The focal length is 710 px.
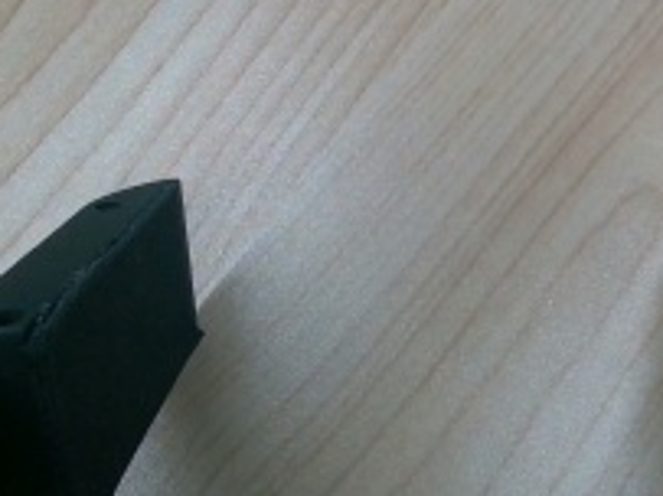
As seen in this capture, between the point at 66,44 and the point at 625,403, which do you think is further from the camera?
the point at 66,44

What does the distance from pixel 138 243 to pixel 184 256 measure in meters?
0.013

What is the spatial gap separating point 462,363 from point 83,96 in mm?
79

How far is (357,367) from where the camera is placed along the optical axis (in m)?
0.102

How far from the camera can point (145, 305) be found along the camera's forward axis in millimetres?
80

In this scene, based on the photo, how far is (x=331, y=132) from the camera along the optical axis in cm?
11.8

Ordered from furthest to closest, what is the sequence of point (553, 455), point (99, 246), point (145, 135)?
point (145, 135)
point (553, 455)
point (99, 246)

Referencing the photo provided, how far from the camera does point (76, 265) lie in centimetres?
6.9

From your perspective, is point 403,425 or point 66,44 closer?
point 403,425

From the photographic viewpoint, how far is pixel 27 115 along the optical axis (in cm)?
12.5

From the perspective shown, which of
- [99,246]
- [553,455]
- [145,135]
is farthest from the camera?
[145,135]

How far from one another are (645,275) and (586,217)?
0.50 inches

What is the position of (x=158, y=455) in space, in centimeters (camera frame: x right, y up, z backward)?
(-2.3, -2.8, -10.0)

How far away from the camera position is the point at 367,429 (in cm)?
9.8

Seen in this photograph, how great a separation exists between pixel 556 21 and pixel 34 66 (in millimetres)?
93

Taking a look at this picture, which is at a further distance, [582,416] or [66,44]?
[66,44]

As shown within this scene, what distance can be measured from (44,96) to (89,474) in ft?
0.260

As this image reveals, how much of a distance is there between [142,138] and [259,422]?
0.052 meters

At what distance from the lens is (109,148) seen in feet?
0.397

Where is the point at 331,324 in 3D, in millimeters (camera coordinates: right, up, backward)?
(0, -11, -105)

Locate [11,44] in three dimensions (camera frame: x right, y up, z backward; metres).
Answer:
(-0.057, 0.037, -0.132)

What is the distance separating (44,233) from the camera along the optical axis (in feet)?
0.374

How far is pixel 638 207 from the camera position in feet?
0.352
